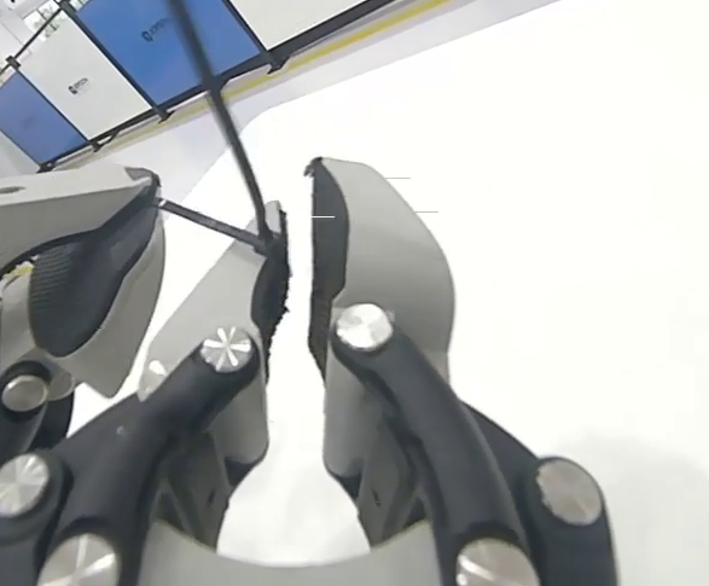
<question>For this image, determine the depth of pixel (702, 517). Roughly is fine.</question>
<answer>7in</answer>
<question>Which is nearer to us in this shot, pixel (131, 156) or pixel (255, 319)?</question>
<answer>Pixel (255, 319)</answer>
<question>What's the depth to pixel (238, 427)? Roughly is fine.</question>
<answer>4in</answer>
<question>Which is farther from the spot the photo was taken from, pixel (214, 495) or pixel (116, 566)?</question>
<answer>Pixel (214, 495)</answer>
<question>how far pixel (238, 427) from pixel (702, 517)
Roughly is fine.</question>
<answer>6in</answer>
<question>What's the z-distance of pixel (355, 4) from the camera? Roughly is fine.</question>
<answer>98in</answer>
<question>what is distance between pixel (214, 495) and pixel (255, 319)
Roughly is fine.</question>
<answer>1in</answer>
